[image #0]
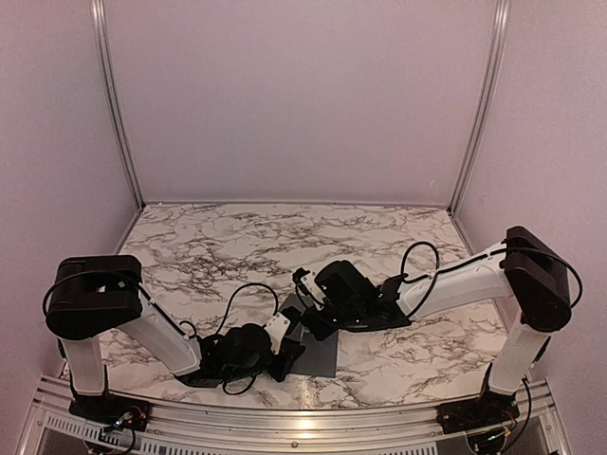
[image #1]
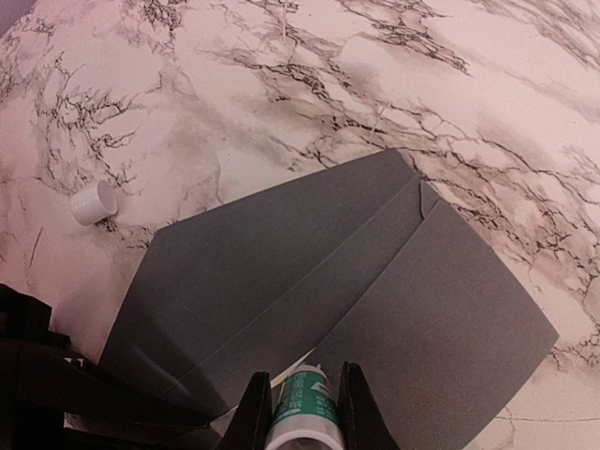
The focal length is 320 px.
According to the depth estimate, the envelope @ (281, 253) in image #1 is 6 inches from the camera.
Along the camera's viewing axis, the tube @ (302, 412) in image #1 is 3 inches out.
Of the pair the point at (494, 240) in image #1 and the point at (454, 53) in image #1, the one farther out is the point at (454, 53) in image #1.
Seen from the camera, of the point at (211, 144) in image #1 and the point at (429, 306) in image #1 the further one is the point at (211, 144) in image #1.
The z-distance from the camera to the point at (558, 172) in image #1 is 5 inches.
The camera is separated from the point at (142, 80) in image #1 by 7 inches.
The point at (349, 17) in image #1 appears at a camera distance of 7 inches.
